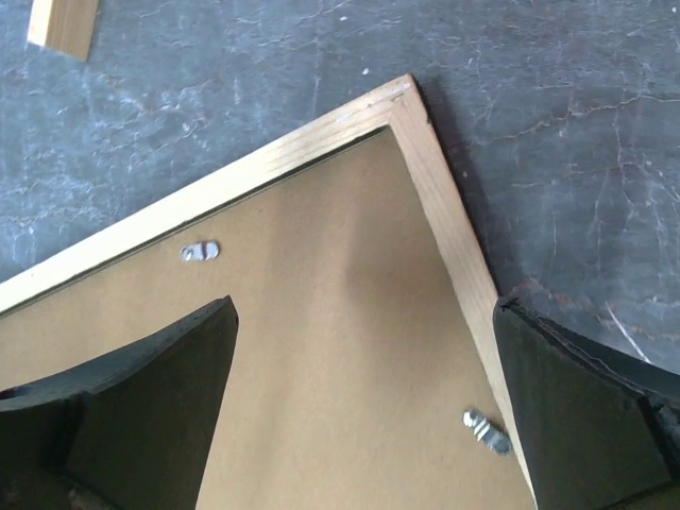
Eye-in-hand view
Along the approach axis only, how far from the fingertips to the thin brown board located at <121, 307> in metres? Answer: 0.05
left or right of the gripper, the thin brown board located at <121, 307>? Answer: left
